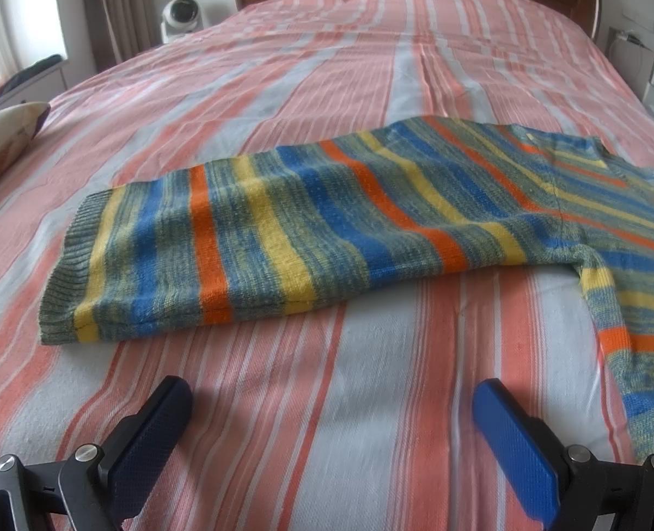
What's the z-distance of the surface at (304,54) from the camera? 39.9 centimetres
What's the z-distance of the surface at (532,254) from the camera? 12.5 centimetres
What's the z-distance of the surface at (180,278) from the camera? 11.9 centimetres
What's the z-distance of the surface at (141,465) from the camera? 6.1 centimetres
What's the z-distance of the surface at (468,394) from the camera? 8.8 centimetres
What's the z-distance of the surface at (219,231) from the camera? 13.6 centimetres
